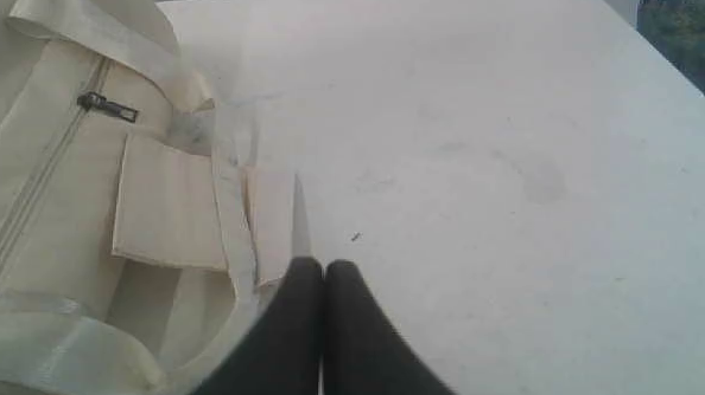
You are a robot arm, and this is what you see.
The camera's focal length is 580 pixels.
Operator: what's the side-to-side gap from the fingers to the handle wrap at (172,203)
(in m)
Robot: left by 0.086
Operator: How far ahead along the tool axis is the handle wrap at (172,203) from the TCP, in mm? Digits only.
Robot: 212
